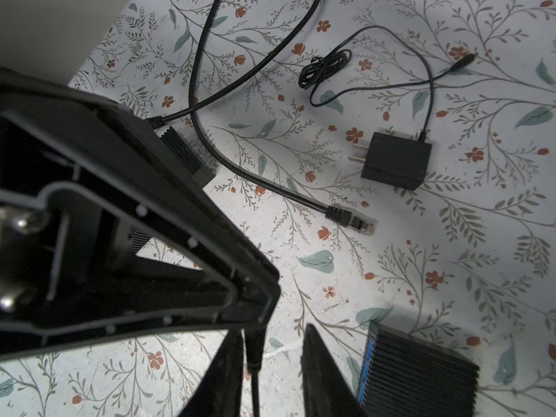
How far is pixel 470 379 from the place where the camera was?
161mm

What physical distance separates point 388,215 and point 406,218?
15 mm

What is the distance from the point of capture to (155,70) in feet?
1.032

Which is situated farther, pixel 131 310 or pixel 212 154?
pixel 212 154

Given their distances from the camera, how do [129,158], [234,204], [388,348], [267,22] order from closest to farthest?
[129,158]
[388,348]
[234,204]
[267,22]

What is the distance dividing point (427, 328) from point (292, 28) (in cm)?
33.2

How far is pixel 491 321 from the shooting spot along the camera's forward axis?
0.618 ft

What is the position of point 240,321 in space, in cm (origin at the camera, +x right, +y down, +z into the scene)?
(-1.2, 3.4, 7.6)

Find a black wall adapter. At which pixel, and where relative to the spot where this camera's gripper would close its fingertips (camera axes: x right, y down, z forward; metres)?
[395, 162], offset (0.104, -0.086, 0.108)

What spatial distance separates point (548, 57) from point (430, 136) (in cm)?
12.8

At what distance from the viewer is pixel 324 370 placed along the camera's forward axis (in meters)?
0.071

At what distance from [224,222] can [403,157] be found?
18.2 centimetres

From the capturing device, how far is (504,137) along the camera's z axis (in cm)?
21.6

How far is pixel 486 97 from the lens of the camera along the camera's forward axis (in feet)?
0.743

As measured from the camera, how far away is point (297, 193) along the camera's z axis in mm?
239

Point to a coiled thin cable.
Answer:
[325, 68]

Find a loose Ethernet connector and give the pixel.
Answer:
(359, 225)

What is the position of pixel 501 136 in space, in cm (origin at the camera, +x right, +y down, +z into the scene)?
(20.4, -6.2, 21.7)

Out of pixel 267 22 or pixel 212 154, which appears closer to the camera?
pixel 212 154

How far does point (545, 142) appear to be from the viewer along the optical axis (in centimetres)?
20.9
